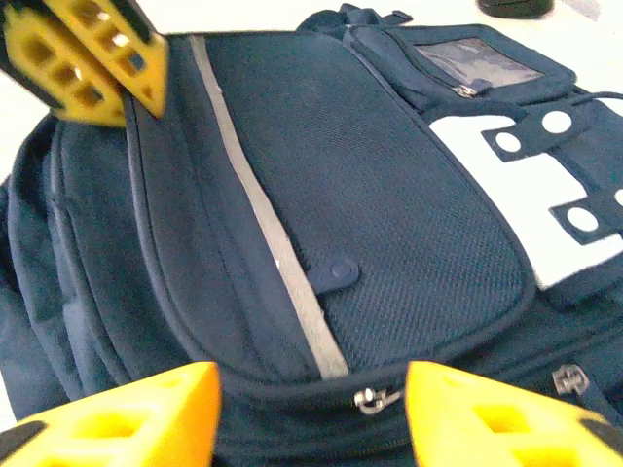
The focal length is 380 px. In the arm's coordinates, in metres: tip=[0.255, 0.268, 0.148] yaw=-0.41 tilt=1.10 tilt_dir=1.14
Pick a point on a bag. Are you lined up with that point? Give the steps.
Bag: at (389, 195)
Spot straight below the gripper: (309, 415)
Offset right in the image ≈ 0.035 m
Offset up in the image ≈ 0.089 m
Image right, in the arm's axes = (cos(yaw), sin(yaw)) = (cos(-0.41), sin(-0.41)) = (0.917, -0.399)
Image up, in the arm's axes = (-sin(yaw), cos(yaw)) = (0.399, 0.917)
Move = offset right × image right + offset up × image up = 0.035 × (0.917, -0.399) + 0.089 × (0.399, 0.917) = (0.068, 0.068) m
New position = tip + move = (0.255, 0.268) + (0.068, 0.068) = (0.323, 0.336) m
Length of the move = √(0.068² + 0.068²) = 0.096 m
Lined up (within 0.02 m)? 0.096 ≥ 0.02, so no
